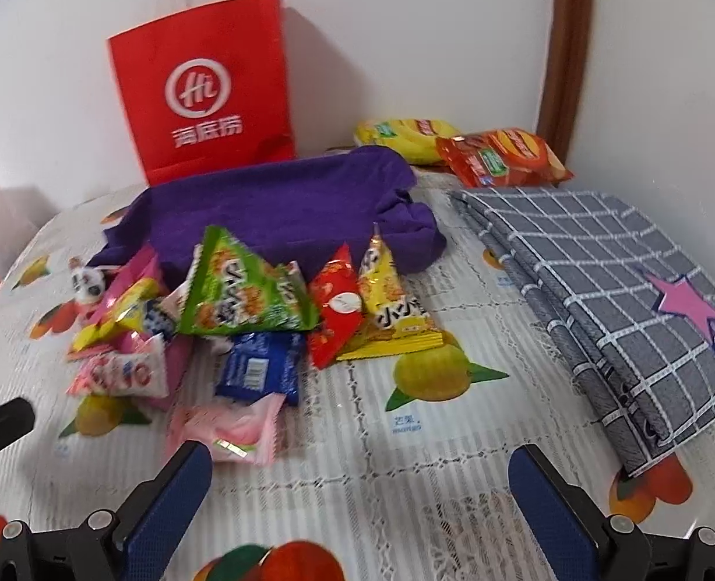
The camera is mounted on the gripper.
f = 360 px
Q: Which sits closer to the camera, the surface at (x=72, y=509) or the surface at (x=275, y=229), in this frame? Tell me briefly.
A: It looks like the surface at (x=72, y=509) is nearer.
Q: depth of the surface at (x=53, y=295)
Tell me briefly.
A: I'd estimate 31.7 cm.
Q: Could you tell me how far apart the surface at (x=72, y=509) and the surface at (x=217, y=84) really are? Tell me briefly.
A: It comes to 46.6 cm.
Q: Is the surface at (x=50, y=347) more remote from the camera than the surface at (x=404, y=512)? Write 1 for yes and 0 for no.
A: 1
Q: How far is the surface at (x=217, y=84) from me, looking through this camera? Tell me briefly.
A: Estimated at 38.1 cm.
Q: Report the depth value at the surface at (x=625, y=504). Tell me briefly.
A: Its depth is about 14.3 cm.
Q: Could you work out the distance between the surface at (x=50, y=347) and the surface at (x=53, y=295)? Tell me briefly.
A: They're about 10.7 cm apart.
